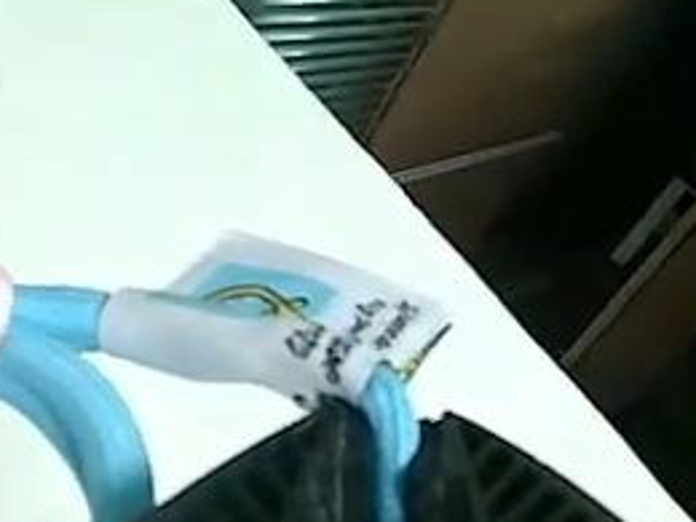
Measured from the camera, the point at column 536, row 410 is 1.6 ft away.
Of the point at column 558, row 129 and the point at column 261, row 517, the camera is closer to the point at column 261, row 517.
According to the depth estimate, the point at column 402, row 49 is 4.7 ft from the camera.
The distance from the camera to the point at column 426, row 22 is 4.6 ft.
